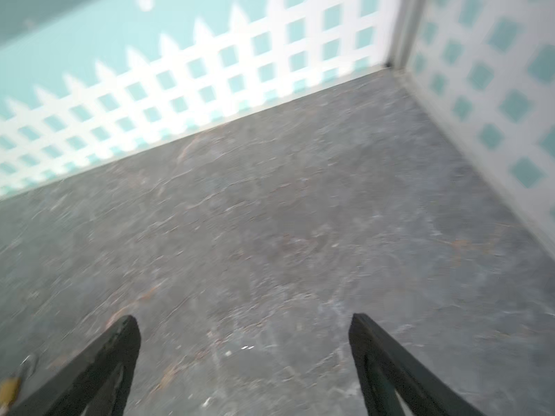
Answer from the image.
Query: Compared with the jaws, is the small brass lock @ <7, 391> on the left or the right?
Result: left
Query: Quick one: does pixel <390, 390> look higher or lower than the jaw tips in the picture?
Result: lower
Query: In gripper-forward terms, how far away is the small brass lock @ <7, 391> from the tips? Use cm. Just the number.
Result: 10.7
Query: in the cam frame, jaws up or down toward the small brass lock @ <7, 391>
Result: down
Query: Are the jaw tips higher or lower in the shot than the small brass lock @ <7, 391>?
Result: higher
